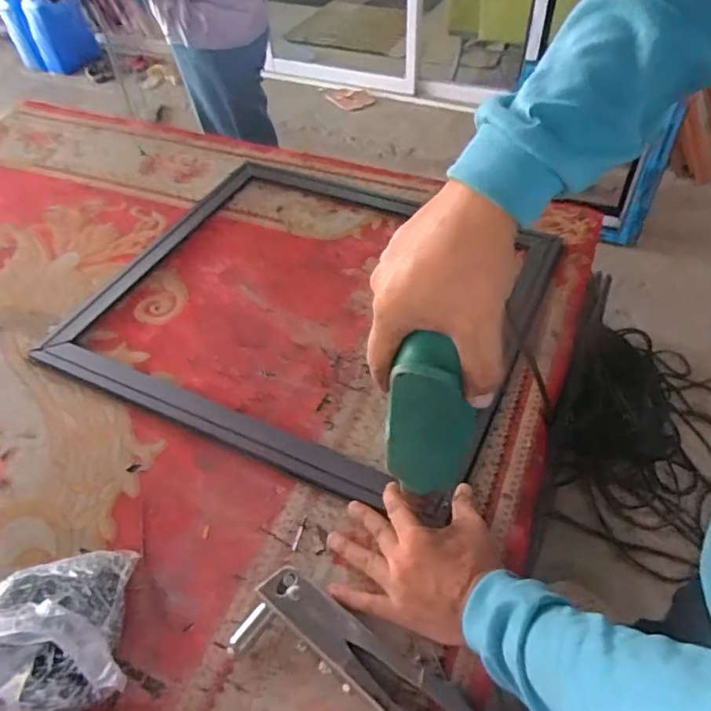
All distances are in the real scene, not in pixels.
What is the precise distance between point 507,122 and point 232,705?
465 mm

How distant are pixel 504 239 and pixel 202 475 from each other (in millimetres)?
409

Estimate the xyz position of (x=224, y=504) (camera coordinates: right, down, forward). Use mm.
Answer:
(-132, 150, 552)

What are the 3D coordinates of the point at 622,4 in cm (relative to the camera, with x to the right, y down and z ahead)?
(13.5, -17.8, 27.7)

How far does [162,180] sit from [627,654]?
94.8cm

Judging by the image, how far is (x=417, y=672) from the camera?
444 mm

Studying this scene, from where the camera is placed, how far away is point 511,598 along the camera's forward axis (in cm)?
39.4

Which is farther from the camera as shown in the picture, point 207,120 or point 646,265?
point 646,265

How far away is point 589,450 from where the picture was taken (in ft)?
4.632

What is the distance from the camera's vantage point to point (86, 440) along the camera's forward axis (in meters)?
0.612

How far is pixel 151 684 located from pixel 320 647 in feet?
0.471

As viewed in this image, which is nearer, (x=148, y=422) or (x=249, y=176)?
(x=148, y=422)

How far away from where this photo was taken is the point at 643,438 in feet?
4.720

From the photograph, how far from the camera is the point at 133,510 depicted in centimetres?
55.8

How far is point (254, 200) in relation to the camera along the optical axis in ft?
2.959

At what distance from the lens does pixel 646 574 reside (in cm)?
119.5

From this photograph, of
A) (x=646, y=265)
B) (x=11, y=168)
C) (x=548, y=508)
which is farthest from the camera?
(x=646, y=265)

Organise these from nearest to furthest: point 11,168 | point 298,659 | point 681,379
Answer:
1. point 298,659
2. point 11,168
3. point 681,379

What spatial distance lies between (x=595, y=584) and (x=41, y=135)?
57.90 inches

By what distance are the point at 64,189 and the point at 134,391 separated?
0.535 meters

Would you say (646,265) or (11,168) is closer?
(11,168)

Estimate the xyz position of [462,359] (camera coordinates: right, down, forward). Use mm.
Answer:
(64, 3, 327)

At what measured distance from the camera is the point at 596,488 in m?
1.352
